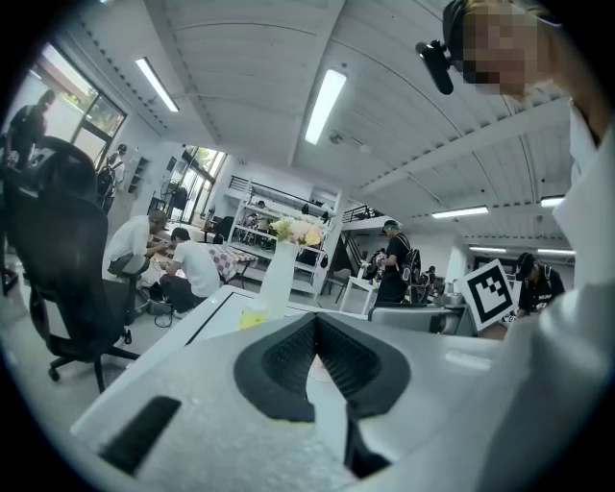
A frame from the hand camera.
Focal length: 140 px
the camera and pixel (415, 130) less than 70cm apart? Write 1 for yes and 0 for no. 0
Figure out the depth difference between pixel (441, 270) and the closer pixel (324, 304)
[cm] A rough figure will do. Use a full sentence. With pixel (324, 304) set to zero depth, pixel (441, 270) sits at 69cm.
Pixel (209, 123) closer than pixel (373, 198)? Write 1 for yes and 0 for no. 1
